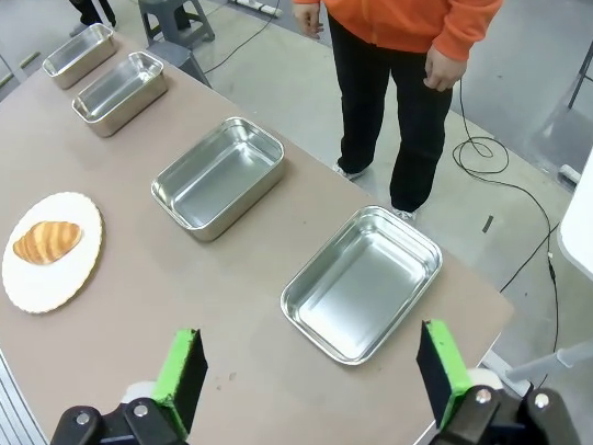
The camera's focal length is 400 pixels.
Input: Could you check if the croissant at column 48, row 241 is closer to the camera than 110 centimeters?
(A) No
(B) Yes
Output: B
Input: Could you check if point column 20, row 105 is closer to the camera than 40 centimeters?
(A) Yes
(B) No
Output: B
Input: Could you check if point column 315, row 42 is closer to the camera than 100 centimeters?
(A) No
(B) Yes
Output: A
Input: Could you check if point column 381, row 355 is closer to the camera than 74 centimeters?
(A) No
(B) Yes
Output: B
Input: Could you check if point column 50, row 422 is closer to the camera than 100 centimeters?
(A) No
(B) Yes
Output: B
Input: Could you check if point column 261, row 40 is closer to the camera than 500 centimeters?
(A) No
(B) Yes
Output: B
